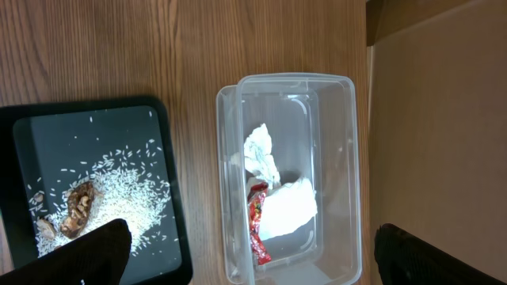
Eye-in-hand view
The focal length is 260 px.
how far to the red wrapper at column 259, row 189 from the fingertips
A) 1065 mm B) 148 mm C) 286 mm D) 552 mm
C
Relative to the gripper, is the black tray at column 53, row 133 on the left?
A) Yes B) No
A
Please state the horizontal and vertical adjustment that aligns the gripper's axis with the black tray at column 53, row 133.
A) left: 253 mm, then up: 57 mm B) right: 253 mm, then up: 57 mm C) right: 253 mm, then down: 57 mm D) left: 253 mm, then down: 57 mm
D
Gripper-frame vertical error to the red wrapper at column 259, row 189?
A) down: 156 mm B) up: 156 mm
A
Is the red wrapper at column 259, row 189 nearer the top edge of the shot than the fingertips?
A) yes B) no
A
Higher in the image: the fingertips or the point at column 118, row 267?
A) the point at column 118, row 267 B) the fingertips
B
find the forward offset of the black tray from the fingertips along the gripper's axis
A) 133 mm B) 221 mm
B
